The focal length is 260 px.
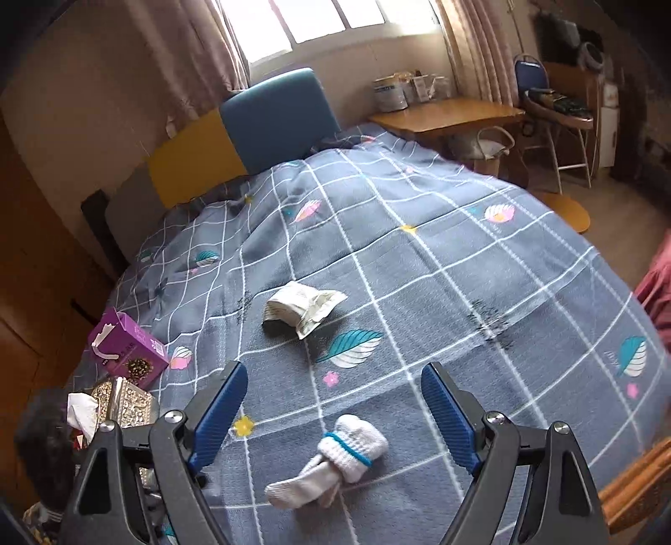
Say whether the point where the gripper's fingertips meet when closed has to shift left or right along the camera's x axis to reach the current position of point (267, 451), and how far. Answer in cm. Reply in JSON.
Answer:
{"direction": "left", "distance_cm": 7.9}

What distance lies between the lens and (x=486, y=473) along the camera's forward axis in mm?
47

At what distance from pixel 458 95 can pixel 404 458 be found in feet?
4.910

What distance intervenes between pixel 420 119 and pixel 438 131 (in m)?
0.176

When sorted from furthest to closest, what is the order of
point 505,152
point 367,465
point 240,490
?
point 505,152 > point 240,490 > point 367,465

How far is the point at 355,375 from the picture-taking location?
0.948 feet

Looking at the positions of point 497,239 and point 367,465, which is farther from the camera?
point 497,239

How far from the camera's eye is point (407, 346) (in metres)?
0.289

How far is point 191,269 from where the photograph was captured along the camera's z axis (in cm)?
62.0

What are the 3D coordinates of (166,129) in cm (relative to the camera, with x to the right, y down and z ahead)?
(-76.6, -75.1, 81.4)

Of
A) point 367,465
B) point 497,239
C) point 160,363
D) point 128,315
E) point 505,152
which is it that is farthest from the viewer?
point 505,152

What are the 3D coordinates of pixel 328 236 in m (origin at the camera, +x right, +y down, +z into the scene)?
(-0.008, -0.102, 0.457)

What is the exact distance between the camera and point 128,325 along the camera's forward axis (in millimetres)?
347

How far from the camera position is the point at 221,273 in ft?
1.833

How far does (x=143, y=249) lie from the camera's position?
784 mm

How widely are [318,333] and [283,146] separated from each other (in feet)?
2.549

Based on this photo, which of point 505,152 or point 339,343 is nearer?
point 339,343

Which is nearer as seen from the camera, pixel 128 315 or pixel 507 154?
pixel 128 315

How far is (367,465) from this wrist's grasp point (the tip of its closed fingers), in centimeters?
13.7

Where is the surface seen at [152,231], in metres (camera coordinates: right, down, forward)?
(-0.746, -0.255, 0.853)

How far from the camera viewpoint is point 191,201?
0.855 meters

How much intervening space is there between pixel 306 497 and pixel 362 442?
0.075 metres

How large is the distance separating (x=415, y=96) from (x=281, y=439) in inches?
53.83

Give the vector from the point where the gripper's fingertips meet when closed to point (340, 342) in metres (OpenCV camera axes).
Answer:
(0.008, 0.026, 0.197)

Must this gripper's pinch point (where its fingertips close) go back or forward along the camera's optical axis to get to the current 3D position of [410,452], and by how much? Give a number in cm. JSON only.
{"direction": "forward", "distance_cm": 8.0}

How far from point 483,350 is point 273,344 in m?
0.279

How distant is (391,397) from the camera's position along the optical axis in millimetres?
256
